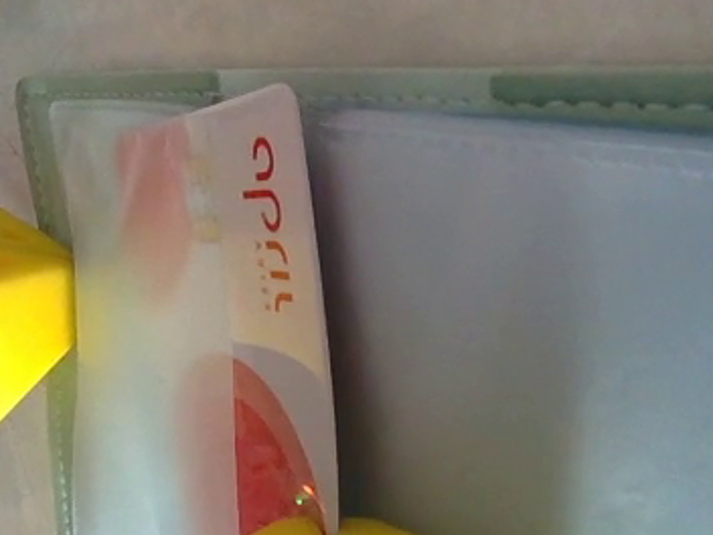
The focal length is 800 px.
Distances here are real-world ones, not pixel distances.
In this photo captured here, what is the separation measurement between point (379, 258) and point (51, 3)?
8.4 centimetres

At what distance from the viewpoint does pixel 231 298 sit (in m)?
0.10

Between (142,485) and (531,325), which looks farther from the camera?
(142,485)

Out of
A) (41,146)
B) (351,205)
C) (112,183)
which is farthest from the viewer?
(41,146)

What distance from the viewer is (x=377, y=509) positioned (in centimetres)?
10.0

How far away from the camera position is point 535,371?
81mm

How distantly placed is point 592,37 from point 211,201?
51 mm

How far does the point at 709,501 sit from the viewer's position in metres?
0.07

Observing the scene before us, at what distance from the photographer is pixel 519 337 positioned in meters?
0.08

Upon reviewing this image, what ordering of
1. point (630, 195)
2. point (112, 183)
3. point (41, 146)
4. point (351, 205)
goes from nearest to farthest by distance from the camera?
point (630, 195), point (351, 205), point (112, 183), point (41, 146)

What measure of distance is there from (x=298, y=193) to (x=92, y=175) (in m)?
0.06

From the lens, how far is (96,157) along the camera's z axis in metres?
0.13

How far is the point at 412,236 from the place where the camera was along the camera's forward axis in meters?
0.09

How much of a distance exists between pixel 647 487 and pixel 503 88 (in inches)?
1.61

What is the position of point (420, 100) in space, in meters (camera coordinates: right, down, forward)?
(0.007, -0.018, 0.087)

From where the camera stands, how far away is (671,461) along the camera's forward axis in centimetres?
7.3

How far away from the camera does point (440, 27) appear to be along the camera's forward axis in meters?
0.08

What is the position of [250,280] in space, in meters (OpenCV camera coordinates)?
(-0.013, 0.002, 0.099)

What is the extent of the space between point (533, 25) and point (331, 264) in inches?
1.40

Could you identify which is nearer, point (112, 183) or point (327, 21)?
point (327, 21)

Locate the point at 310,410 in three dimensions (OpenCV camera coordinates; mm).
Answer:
(-5, 17, 93)
